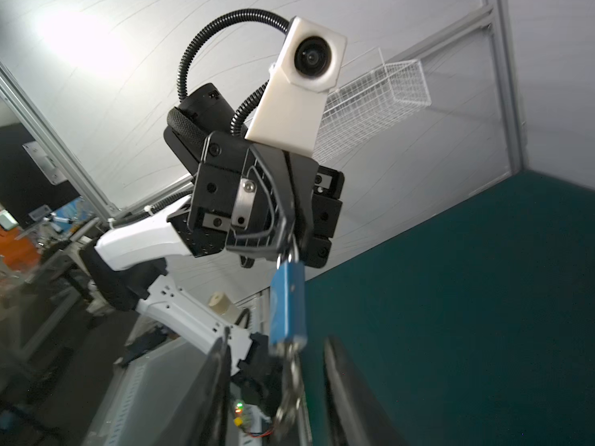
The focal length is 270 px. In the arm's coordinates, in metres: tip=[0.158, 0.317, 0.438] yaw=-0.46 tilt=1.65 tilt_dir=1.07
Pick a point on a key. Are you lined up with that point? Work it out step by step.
Key: pixel (288, 384)
Spot straight below the gripper: below the picture
Offset right in the picture ≈ 0.004 m
Offset up in the picture ≈ -0.012 m (measured parallel to the ground, though from here the point appears above the landing spot)
Picture right, in the arm's axes = (cos(yaw), sin(yaw)) = (cos(-0.46), sin(-0.46)) = (0.896, -0.444)
Picture up, in the arm's axes = (-sin(yaw), cos(yaw)) = (0.444, 0.896)
Move = offset right · picture right + offset up · picture up = 0.004 · (0.896, -0.444) + (-0.012) · (0.444, 0.896) = (-0.002, -0.013) m
Target = tip + move = (0.158, 0.317) + (-0.002, -0.013) = (0.156, 0.304) m
Length of the move = √((-0.002)² + (-0.013)²) = 0.013 m
Lined up (within 0.02 m)? 0.013 < 0.02, so yes
